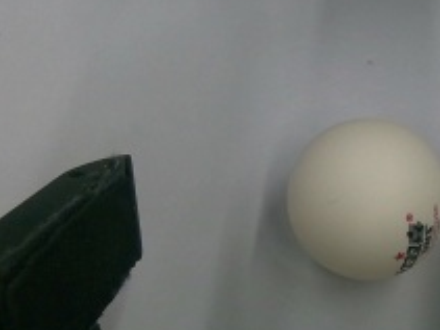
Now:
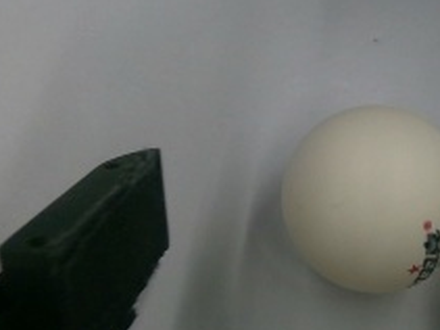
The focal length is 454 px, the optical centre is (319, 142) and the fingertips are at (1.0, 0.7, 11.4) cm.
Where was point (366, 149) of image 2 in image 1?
[358, 154]
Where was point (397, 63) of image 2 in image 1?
[388, 82]
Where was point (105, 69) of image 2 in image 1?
[124, 88]
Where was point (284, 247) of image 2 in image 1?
[289, 242]
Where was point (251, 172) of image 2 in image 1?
[259, 176]
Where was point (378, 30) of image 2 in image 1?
[371, 53]
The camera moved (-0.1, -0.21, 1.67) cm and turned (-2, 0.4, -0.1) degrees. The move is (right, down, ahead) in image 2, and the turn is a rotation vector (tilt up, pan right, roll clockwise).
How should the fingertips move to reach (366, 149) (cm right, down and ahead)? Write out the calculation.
Match in image 1: (358, 154)
Lens distortion: small, but the parallax is too slight for a reliable depth
Depth ≈ 8.9 cm
Right of the camera = (x − centre x) × depth ÷ focal length = (366 − 319) × 8.9 ÷ 454 = 0.9 cm
Down from the camera = (y − centre y) × depth ÷ focal length = (149 − 142) × 8.9 ÷ 454 = 0.1 cm
Offset = (right, down, depth) − fingertips = (0.9, 0.1, 8.9) − (1.0, 0.7, 11.4) = (-0.1, -0.6, -2.5) cm
Would closing now pinch that exact spot? maybe
